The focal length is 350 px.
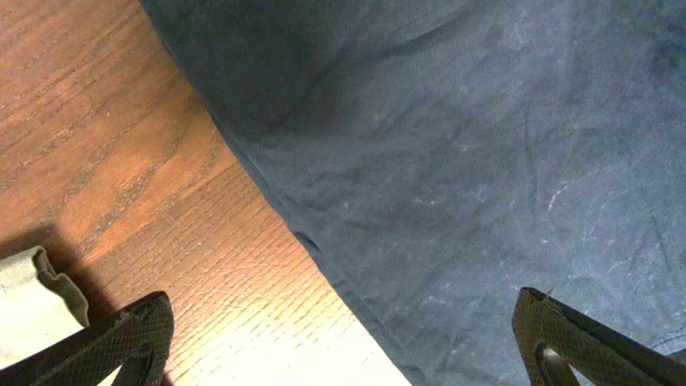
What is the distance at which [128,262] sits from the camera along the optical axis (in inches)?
7.48

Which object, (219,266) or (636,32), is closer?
(219,266)

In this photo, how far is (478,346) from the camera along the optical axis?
8.64 inches

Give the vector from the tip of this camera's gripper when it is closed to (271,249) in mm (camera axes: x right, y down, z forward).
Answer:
(-39, -1, 107)

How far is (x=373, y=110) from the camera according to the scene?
203 mm

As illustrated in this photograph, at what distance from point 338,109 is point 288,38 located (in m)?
0.049

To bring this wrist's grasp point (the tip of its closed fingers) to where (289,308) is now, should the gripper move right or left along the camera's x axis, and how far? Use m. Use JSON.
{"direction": "left", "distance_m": 0.029}

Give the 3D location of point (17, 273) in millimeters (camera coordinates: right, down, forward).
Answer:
(-169, 43, 181)

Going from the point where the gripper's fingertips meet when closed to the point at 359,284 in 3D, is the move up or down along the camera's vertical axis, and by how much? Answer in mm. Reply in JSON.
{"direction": "down", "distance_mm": 21}

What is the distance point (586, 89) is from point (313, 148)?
0.177m

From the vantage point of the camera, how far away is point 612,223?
22.5 centimetres

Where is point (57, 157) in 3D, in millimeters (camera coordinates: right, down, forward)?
(-150, -18, 183)

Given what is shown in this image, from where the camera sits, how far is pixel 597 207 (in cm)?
22.3

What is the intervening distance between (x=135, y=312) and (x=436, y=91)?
187mm

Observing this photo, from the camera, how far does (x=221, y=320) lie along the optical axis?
0.650ft

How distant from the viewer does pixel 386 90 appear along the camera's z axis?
8.02 inches

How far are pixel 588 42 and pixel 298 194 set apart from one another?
0.676 feet

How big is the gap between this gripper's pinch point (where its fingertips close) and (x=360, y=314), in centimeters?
12.2

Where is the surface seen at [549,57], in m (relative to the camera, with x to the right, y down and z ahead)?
(0.131, -0.084, 0.215)

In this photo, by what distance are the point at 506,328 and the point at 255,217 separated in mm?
172

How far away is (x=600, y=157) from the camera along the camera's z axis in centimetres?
22.1

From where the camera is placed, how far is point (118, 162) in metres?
0.188

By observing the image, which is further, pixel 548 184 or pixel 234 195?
pixel 548 184

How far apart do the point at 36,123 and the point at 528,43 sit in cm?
28.4

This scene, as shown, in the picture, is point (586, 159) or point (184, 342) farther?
point (586, 159)
